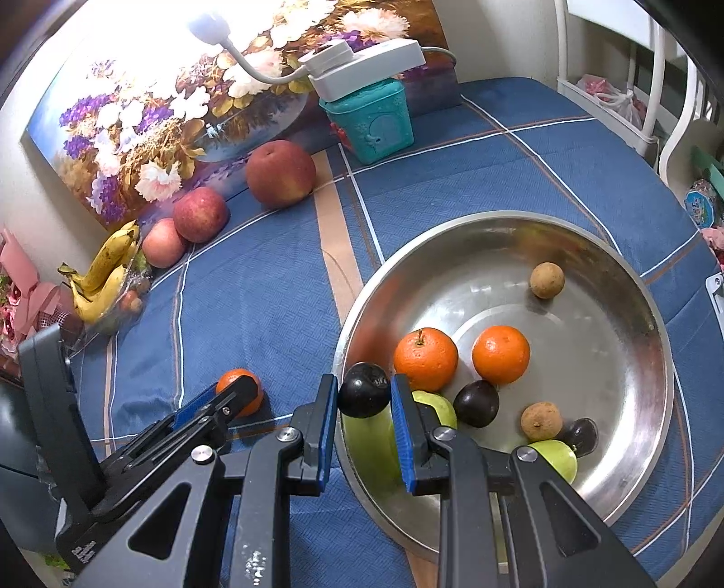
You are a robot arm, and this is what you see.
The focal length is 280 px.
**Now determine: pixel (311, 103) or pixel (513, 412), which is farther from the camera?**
pixel (311, 103)

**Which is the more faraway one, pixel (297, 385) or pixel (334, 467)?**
pixel (297, 385)

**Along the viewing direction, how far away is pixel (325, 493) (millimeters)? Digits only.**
165

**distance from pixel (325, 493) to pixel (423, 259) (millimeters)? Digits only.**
181

